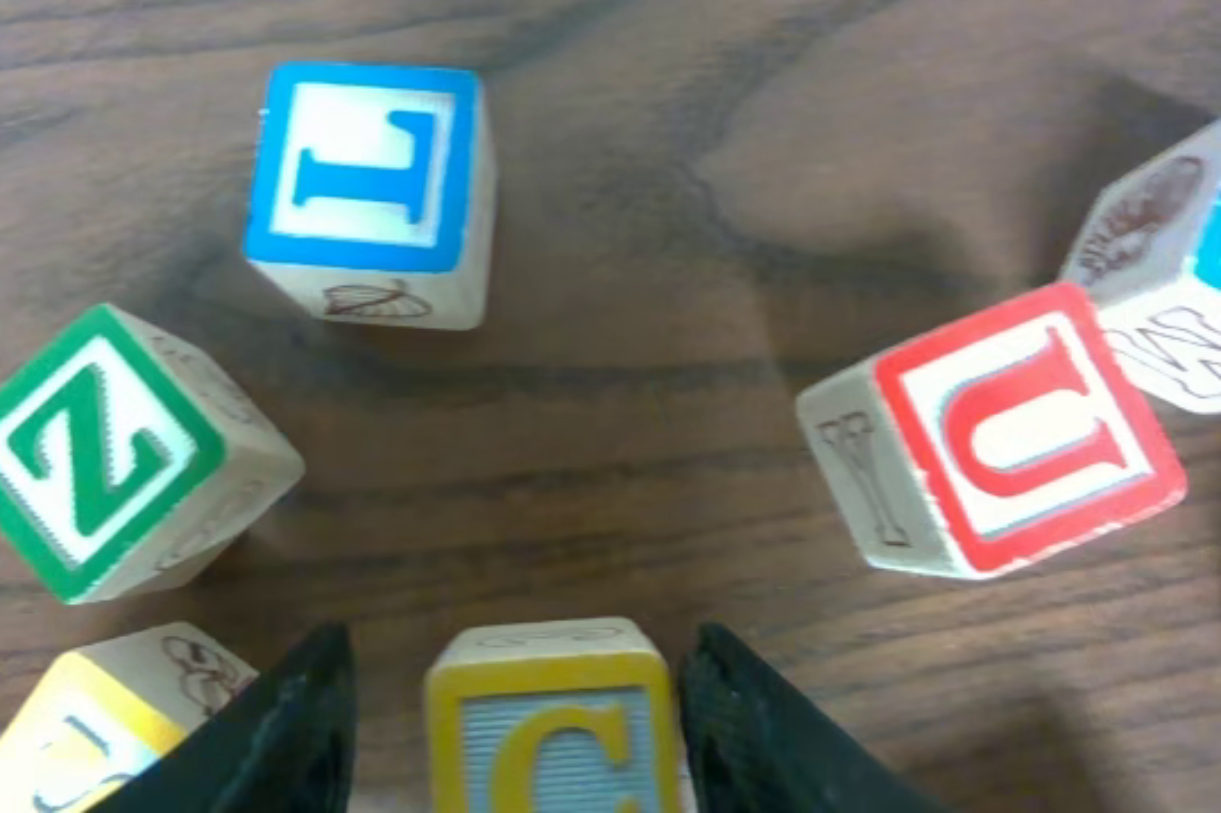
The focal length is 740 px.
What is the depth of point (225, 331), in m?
0.129
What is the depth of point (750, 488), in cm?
12.1
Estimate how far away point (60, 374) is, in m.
0.098
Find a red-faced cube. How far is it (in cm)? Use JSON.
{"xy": [995, 454], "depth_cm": 9.0}
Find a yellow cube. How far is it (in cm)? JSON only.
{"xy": [547, 691], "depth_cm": 8.8}
